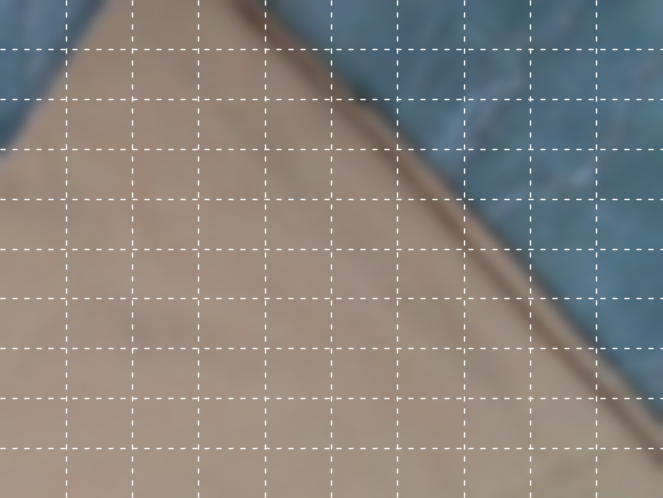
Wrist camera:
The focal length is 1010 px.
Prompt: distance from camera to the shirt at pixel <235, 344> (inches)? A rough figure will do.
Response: 6 inches

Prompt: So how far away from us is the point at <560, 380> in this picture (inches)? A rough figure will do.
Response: 6 inches

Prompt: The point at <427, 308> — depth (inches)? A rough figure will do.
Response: 6 inches

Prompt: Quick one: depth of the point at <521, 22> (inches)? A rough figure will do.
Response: 6 inches

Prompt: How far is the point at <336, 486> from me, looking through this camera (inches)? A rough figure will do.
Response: 7 inches

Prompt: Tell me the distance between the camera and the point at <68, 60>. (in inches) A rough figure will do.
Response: 6 inches

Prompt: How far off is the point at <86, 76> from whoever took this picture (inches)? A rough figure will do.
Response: 6 inches

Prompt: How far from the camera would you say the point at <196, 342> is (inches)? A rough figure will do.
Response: 6 inches

